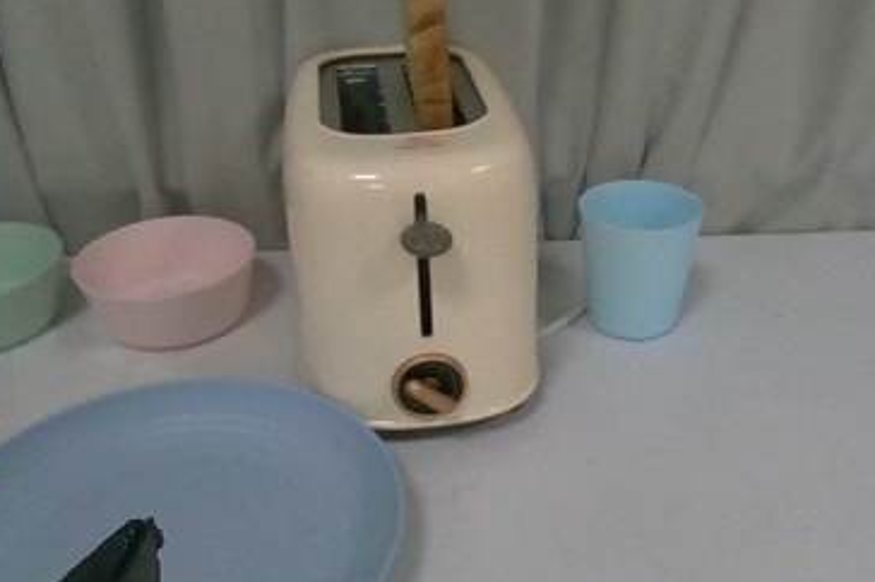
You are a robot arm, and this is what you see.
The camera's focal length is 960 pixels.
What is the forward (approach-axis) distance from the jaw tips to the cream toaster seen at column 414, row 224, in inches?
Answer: 13.4 in along the approach axis.
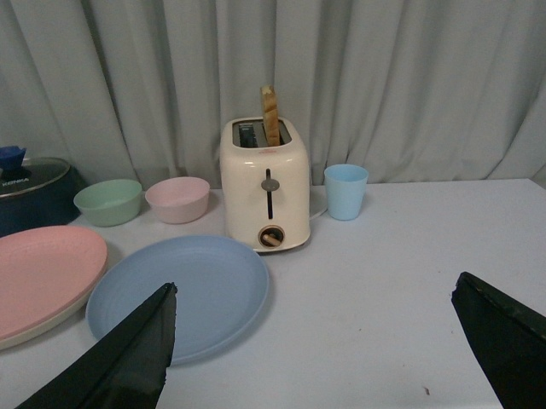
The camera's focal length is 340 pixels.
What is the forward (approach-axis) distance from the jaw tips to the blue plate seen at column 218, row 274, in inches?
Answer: 11.9 in along the approach axis.
